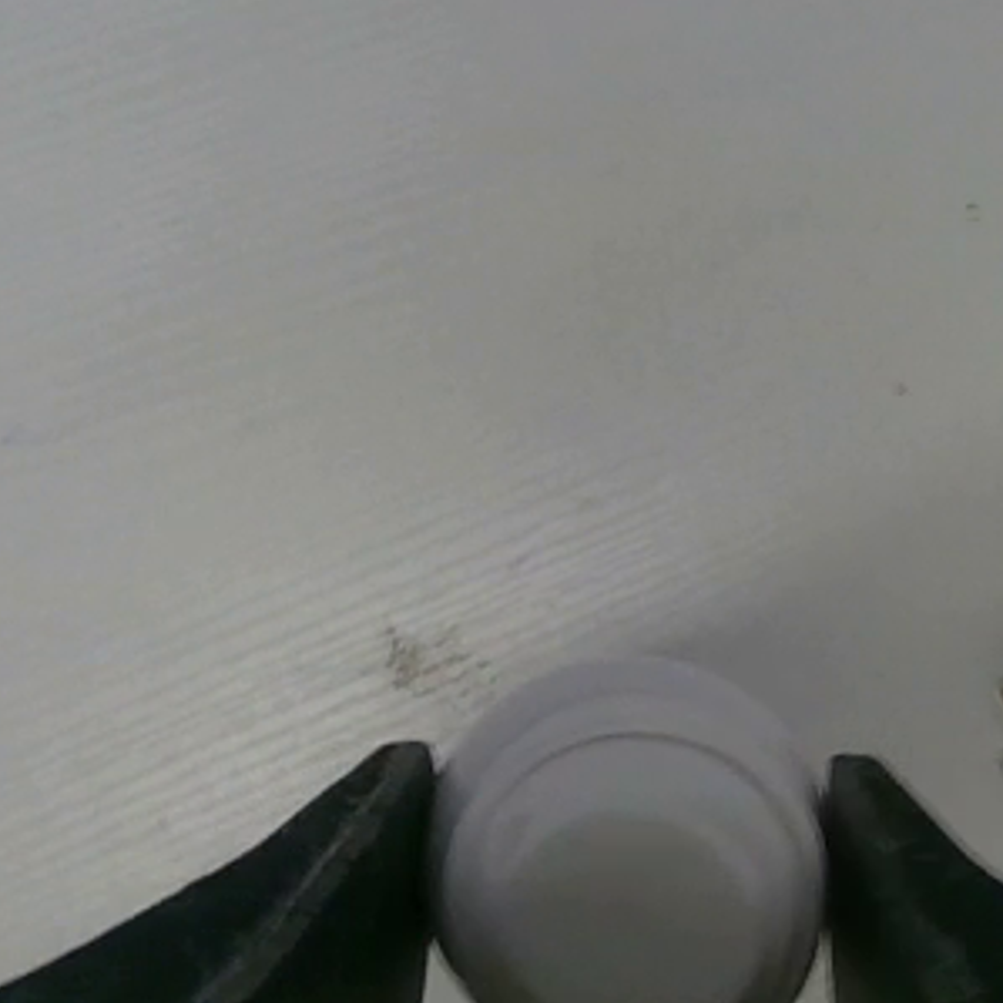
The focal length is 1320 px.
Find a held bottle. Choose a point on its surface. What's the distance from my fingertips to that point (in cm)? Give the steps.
Where the fingertips would meet: at (635, 780), depth ≈ 14.9 cm
Held bottle: at (635, 867), depth ≈ 12.2 cm
Forward = object depth − fingertip depth = 12.2 − 14.9 = -2.7 cm
Right of the fingertips ≈ 0.1 cm
Down from the fingertips ≈ 0.5 cm
Total distance = √(forward² + right² + down²) = √((-2.7)² + 0.1² + 0.5²) = 2.7 cm
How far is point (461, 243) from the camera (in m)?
0.253
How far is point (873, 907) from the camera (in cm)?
10.4
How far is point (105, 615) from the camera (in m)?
0.244
